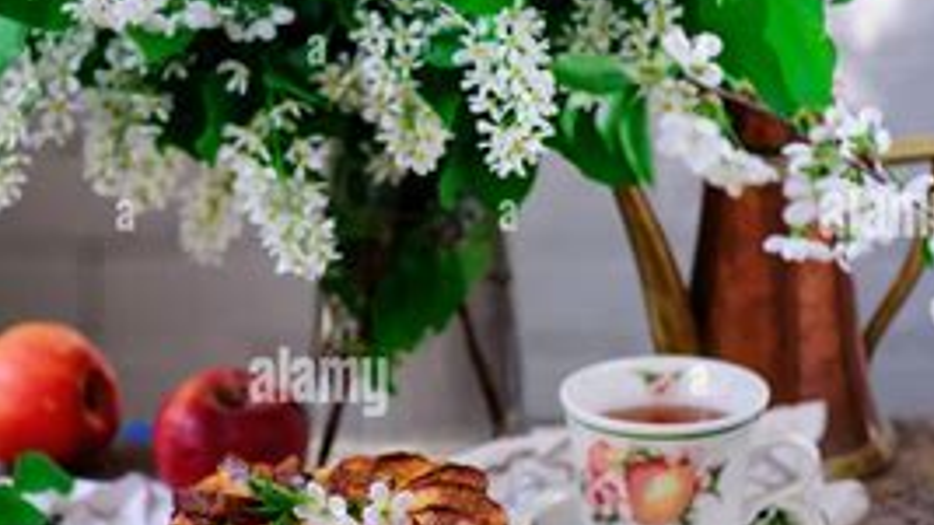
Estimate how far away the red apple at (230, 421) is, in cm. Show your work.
Edges: (153, 429), (308, 428)
Real span ≈ 10.2 cm
Apparent span = √((308 − 153)² + (429 − 428)²) = 155 px
Focal length ≈ 2540 px
Distance from the camera = focal length × real span / apparent span = 2540 × 10.2 / 155 = 167.1 cm
